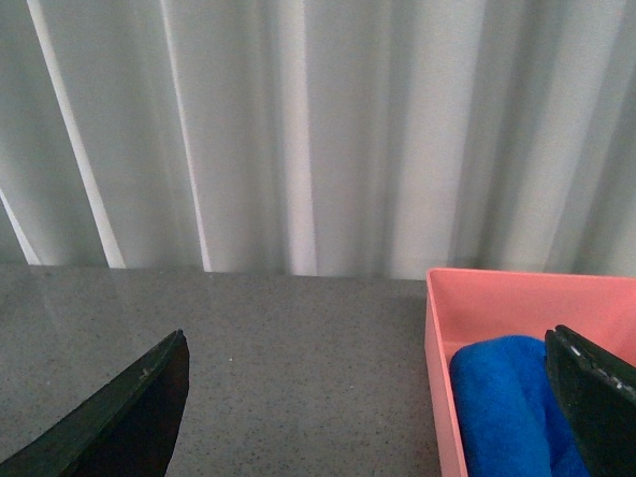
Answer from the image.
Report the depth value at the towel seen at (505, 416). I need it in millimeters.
329 mm from the camera.
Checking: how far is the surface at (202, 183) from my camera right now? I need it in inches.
Looks like 23.3 in.
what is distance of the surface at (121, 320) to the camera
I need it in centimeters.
Looks like 57.0 cm.
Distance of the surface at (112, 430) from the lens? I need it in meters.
It's 0.070 m away.
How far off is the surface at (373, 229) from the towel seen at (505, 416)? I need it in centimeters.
They're about 34.5 cm apart.
